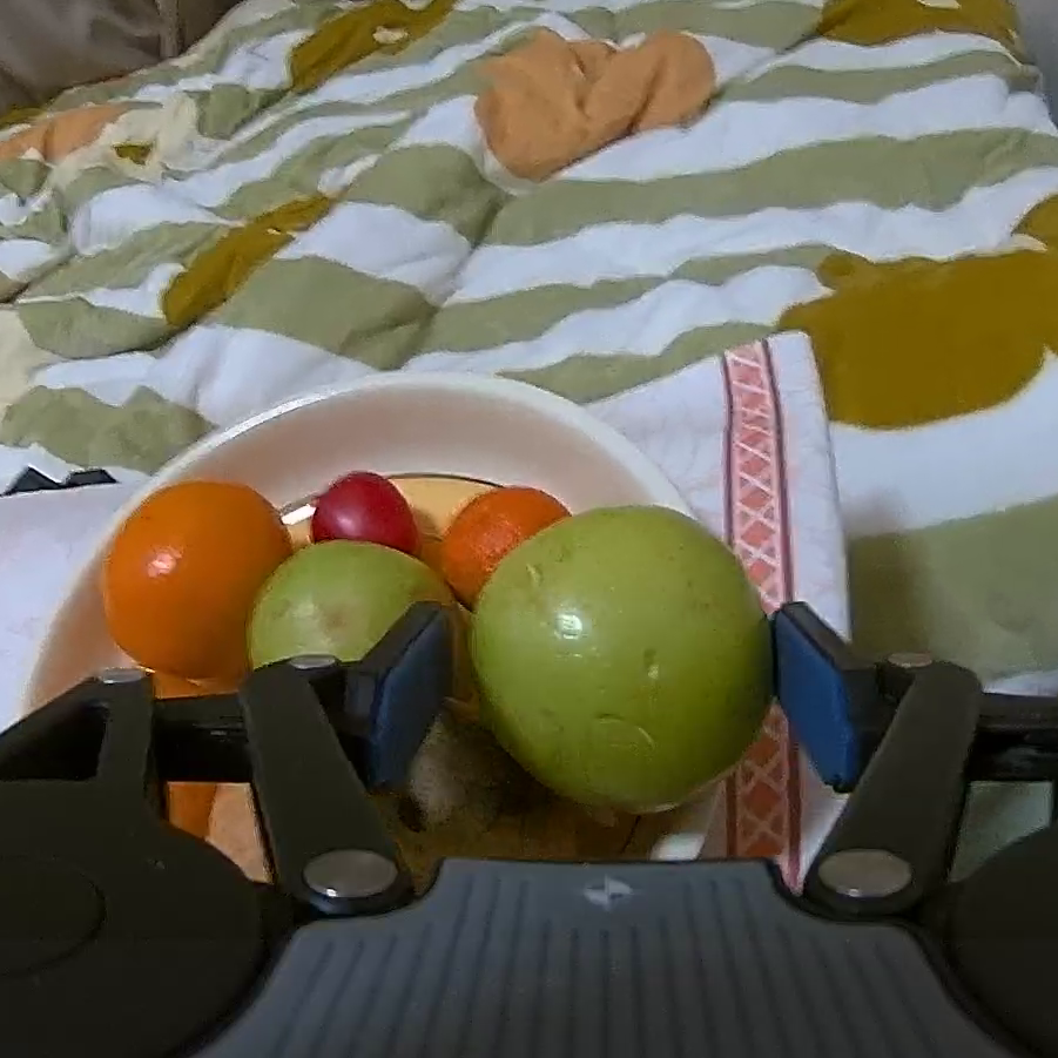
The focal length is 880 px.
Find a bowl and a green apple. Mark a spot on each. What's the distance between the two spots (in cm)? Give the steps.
Bowl: at (445, 435), depth ≈ 25.7 cm
Green apple: at (621, 646), depth ≈ 11.9 cm
Gap in the image plane ≈ 5.5 cm
Depth gap = 25.7 - 11.9 = 13.8 cm
Straight-line distance = √(gap in the image plane² + depth gap²) = √(5.5² + 13.8²) = 14.9 cm
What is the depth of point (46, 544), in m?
0.295
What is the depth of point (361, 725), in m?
0.099
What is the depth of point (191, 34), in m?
1.208
